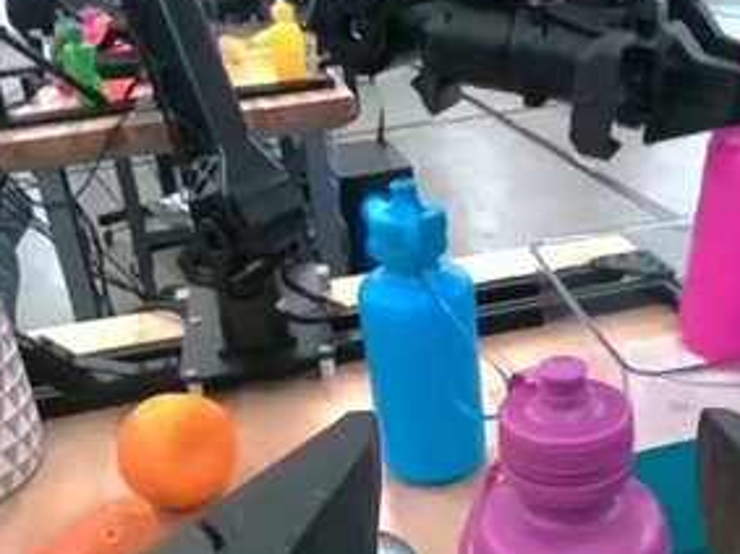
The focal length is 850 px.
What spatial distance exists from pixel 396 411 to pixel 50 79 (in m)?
1.886

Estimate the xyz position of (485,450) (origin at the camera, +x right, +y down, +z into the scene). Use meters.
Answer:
(0.079, 0.118, 0.568)

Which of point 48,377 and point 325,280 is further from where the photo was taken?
point 325,280

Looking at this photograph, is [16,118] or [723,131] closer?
[723,131]

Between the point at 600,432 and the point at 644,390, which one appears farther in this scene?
the point at 644,390

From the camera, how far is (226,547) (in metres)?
0.070

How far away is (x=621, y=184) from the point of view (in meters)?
3.769

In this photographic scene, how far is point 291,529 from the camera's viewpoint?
7.3cm

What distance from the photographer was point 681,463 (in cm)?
44.3

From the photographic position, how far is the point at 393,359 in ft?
1.711

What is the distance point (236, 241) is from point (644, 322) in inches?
13.83

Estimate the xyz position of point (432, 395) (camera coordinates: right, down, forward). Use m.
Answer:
(0.040, 0.074, 0.523)

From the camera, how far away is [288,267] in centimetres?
72.7

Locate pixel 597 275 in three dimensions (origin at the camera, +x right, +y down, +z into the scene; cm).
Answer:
(21.7, -0.1, 78.7)

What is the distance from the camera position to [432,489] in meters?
0.546

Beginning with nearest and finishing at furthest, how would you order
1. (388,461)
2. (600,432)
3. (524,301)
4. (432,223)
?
(600,432)
(432,223)
(388,461)
(524,301)

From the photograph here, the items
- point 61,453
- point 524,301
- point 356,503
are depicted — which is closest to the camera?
point 356,503

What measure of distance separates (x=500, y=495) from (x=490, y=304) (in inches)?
18.93

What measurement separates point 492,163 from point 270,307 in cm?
378.1

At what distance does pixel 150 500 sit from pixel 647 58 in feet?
1.301

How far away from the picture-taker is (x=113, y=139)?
1.838m

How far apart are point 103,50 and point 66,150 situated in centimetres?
22.5

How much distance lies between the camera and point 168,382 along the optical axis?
2.334 ft
